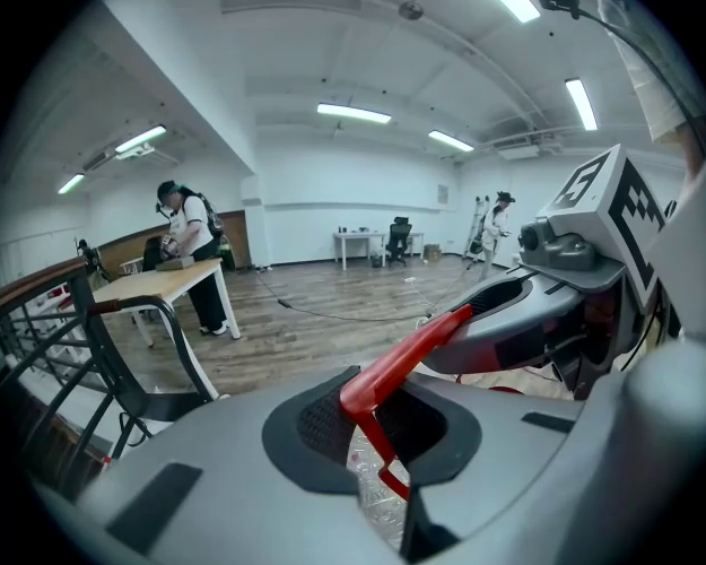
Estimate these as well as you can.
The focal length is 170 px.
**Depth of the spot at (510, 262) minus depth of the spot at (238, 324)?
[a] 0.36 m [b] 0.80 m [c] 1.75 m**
c

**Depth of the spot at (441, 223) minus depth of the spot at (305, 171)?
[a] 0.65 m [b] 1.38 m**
b

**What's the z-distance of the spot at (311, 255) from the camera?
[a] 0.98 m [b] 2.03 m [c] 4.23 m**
c

